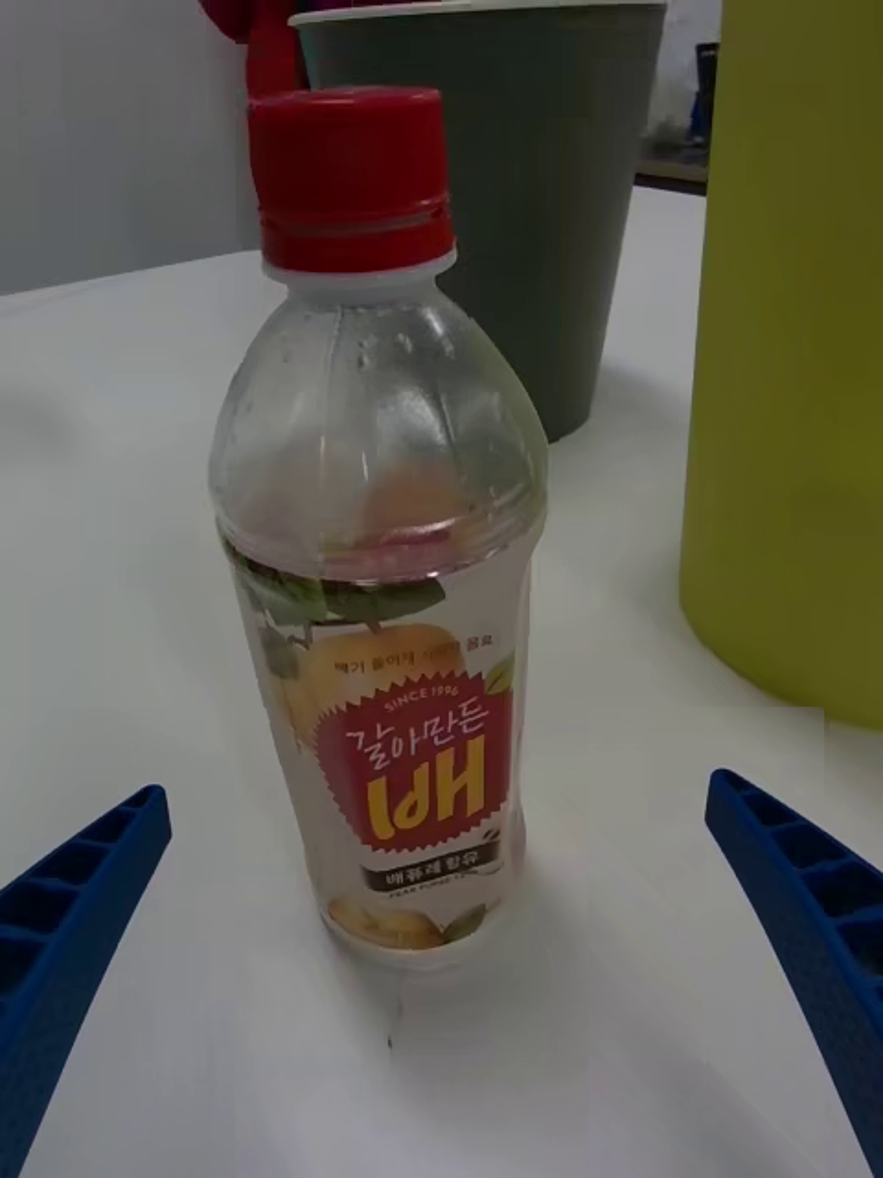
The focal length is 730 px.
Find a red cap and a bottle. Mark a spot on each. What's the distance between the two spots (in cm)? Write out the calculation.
Red cap: pixel (350, 179), depth: about 10.1 cm
Bottle: pixel (385, 532), depth: about 12.0 cm
Offset in the image plane: about 4.8 cm
Depth offset = 12.0 - 10.1 = 1.9 cm
Total distance = sqrt(offset in the image plane^2 + depth offset^2) = sqrt(4.8^2 + 1.9^2) = 5.2 cm
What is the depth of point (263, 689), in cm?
16.0
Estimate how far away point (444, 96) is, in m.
0.331
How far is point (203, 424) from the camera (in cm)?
51.8
